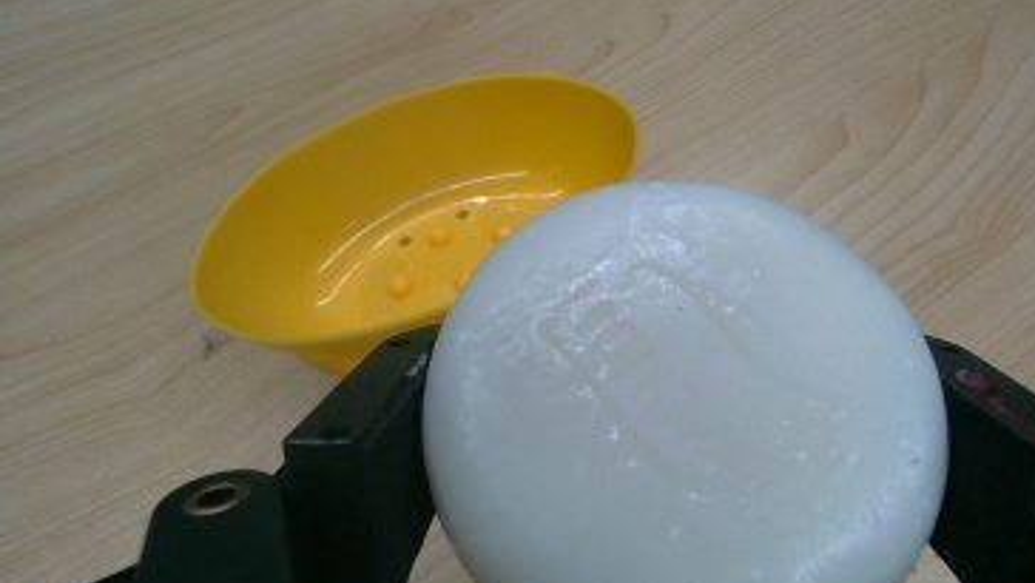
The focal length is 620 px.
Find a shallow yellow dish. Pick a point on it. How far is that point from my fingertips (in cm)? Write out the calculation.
Where the fingertips would meet: pixel (655, 371), depth: about 11.4 cm
Shallow yellow dish: pixel (348, 240), depth: about 19.3 cm
Forward = object depth - fingertip depth = 19.3 - 11.4 = 7.9 cm
Right of the fingertips: about -8.9 cm
Down from the fingertips: about -3.6 cm
Total distance = sqrt(forward^2 + right^2 + down^2) = sqrt(7.9^2 + (-8.9)^2 + (-3.6)^2) = 12.4 cm
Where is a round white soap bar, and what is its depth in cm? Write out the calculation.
Location: (683, 419)
Opposite edges: (425, 426), (942, 426)
Size in the image = 942 - 425 = 517 px
Actual size: about 6.1 cm
Distance from the camera = focal length * actual size / size in the image = 620 * 6.1 / 517 = 7.3 cm
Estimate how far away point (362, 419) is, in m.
0.068
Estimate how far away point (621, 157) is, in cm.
18.2
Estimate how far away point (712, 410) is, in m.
0.070
